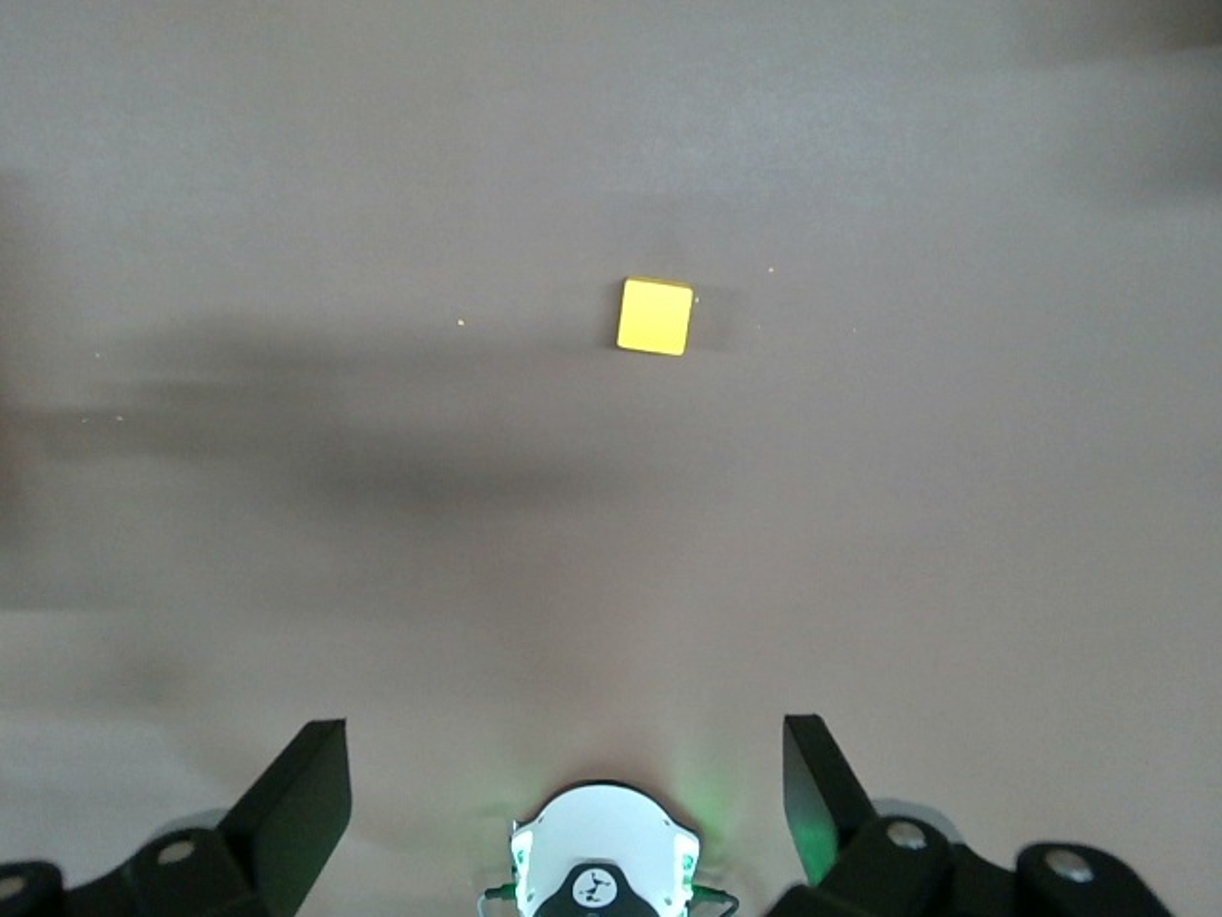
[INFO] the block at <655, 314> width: 2.0 in
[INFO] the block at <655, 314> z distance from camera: 21.3 in
